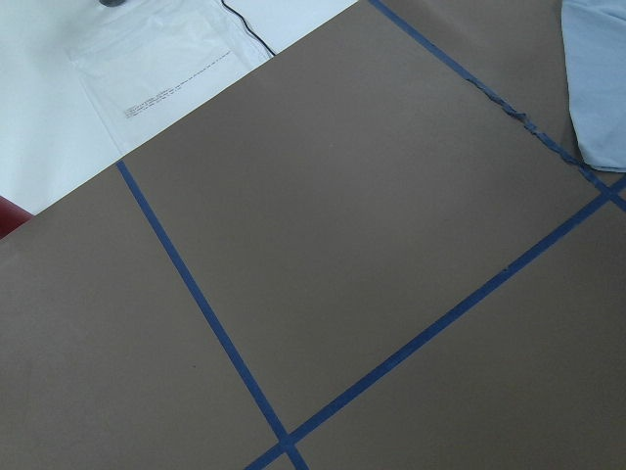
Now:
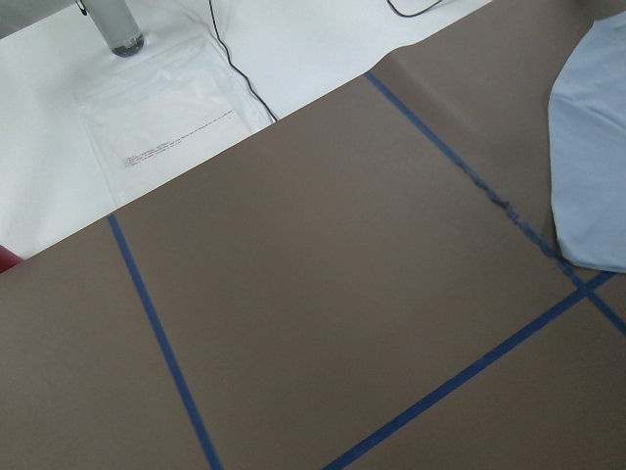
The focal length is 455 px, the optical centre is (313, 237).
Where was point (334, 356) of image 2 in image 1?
[358, 279]
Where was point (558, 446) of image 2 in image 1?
[588, 345]
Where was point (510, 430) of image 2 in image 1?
[539, 334]
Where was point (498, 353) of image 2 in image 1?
[523, 263]
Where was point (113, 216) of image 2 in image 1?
[122, 162]
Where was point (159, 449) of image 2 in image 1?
[194, 380]
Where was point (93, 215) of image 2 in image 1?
[100, 169]
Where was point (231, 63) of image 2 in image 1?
[224, 3]
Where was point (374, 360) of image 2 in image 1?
[398, 279]
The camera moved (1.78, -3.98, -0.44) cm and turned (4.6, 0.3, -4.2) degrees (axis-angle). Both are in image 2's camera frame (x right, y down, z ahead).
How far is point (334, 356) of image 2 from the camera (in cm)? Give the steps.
Match in image 1: (358, 279)
Lens distortion: small
Corrected for the turn = (358, 279) rotated by (-4.6, -0.3, 4.2) degrees = (352, 319)
Disparity in y = 319 - 356 = -37 px
Pixels from centre = 319 - 237 = 82 px
Depth = (focal length * move down - pixels from centre * move ahead) / disparity = (455 * (-3.98) - 82 * (-0.44)) / (-37) = (-1810.9 - (-36.08)) / (-37) = -1774.82 / (-37) = 48.0 cm
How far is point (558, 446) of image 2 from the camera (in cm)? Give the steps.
Match in image 1: (588, 345)
Lens distortion: small
Corrected for the turn = (588, 345) rotated by (-4.6, -0.3, 4.2) degrees = (581, 404)
Disparity in y = 404 - 446 = -42 px
Pixels from centre = 404 - 237 = 167 px
Depth = (focal length * move down - pixels from centre * move ahead) / disparity = (455 * (-3.98) - 167 * (-0.44)) / (-42) = (-1810.9 - (-73.48)) / (-42) = -1737.42 / (-42) = 41.4 cm
